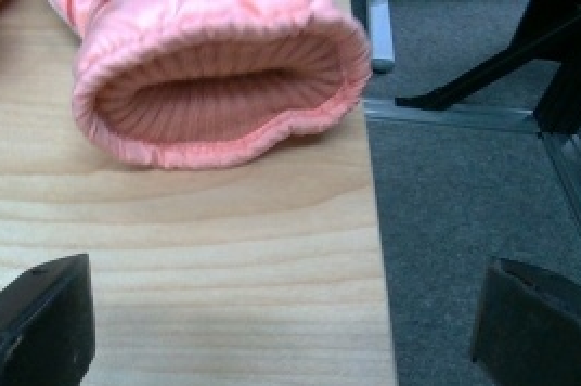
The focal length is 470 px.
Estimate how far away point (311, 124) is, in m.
0.169
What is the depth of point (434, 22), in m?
1.518
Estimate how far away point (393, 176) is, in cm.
107.4
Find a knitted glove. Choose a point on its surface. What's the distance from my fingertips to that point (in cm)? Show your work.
Where the fingertips would meet: pixel (272, 287), depth ≈ 11.2 cm
Knitted glove: pixel (215, 76), depth ≈ 16.0 cm
Ahead = object depth − fingertip depth = 16.0 − 11.2 = 4.8 cm
Right of the fingertips ≈ -1.6 cm
Down from the fingertips ≈ -6.9 cm
Straight-line distance = √(ahead² + right² + down²) = √(4.8² + (-1.6)² + (-6.9)²) = 8.6 cm
